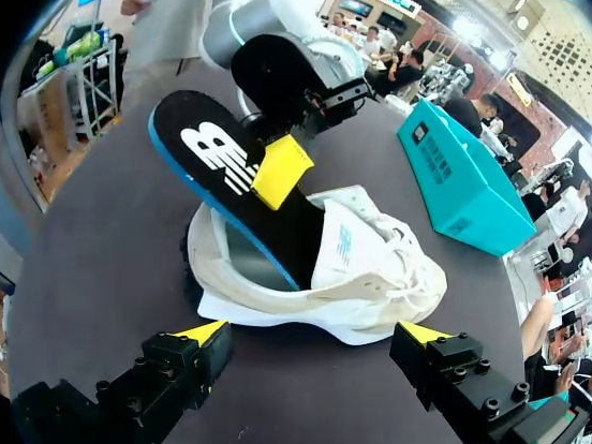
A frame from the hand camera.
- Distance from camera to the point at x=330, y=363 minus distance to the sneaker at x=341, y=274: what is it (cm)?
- approx. 4.9 cm
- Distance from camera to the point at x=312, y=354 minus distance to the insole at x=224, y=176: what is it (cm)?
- approx. 9.0 cm
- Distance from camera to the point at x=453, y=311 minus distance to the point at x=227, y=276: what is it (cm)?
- approx. 14.0 cm
